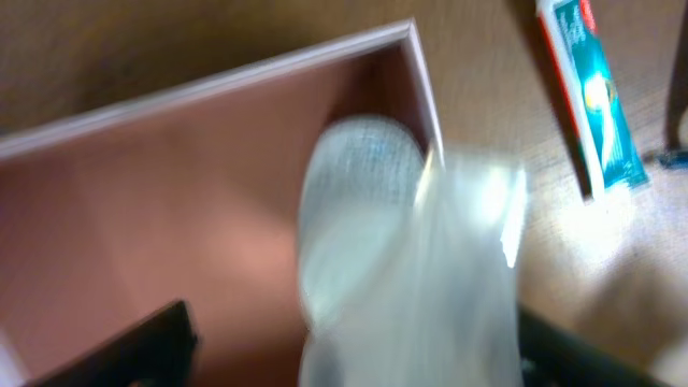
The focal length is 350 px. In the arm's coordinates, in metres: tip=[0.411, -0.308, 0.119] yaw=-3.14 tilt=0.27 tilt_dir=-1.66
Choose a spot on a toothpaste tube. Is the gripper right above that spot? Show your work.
Toothpaste tube: pixel (610, 155)
Where the gripper would land: (338, 211)
Offset right in the image ≈ 0.158 m
Offset up in the image ≈ 0.038 m
Image right, in the arm's axes = (cos(yaw), sin(yaw)) = (cos(-3.14), sin(-3.14)) = (-1.000, -0.002)
Image up, in the arm's axes = (-sin(yaw), cos(yaw)) = (0.002, -1.000)
Move = offset right × image right + offset up × image up = 0.158 × (-1.000, -0.002) + 0.038 × (0.002, -1.000) = (-0.158, -0.038) m
Goal = tip + move = (0.411, -0.308) + (-0.158, -0.038) = (0.253, -0.346) m
Distance to move = √((-0.158)² + (-0.038)²) = 0.163 m
Lined up (within 0.02 m)? 0.163 ≥ 0.02, so no
